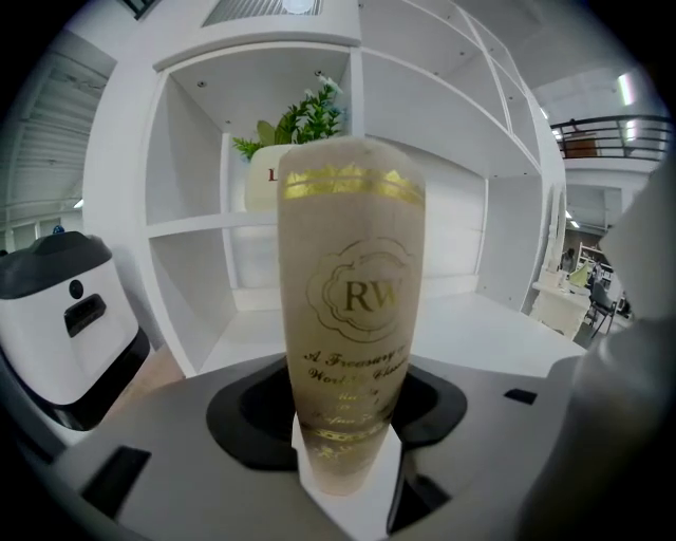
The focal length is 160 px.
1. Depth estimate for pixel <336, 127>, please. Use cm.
Close to 16.0 cm.
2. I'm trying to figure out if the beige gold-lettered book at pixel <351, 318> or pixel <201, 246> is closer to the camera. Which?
The beige gold-lettered book at pixel <351, 318> is closer.
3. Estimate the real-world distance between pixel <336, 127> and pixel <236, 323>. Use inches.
Close to 17.5 in.
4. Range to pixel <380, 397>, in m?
Roughly 0.059 m.
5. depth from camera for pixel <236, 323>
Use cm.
The camera is 34.9 cm from pixel <236, 323>.
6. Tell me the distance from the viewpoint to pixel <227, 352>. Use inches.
That's 10.3 in.
